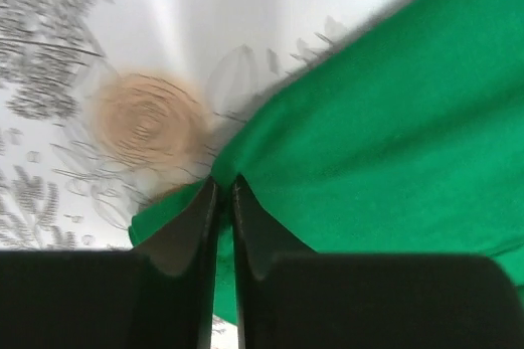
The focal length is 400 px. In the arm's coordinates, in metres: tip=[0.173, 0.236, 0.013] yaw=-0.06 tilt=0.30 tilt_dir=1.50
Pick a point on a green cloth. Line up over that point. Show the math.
Green cloth: at (407, 145)
Spot straight below the gripper: (225, 182)
Offset right in the image ≈ 0.063 m
Offset up in the image ≈ 0.020 m
Image right, in the arm's axes = (cos(yaw), sin(yaw)) = (cos(-0.06), sin(-0.06)) = (0.998, -0.060)
Image up, in the arm's axes = (-sin(yaw), cos(yaw)) = (0.060, 0.998)
Move = offset right · image right + offset up · image up = 0.063 · (0.998, -0.060) + 0.020 · (0.060, 0.998) = (0.064, 0.016) m
Target = tip + move = (0.173, 0.236) + (0.064, 0.016) = (0.237, 0.252) m
Length of the move = √(0.064² + 0.016²) = 0.066 m
Already lined up (within 0.02 m)? 0.066 ≥ 0.02, so no
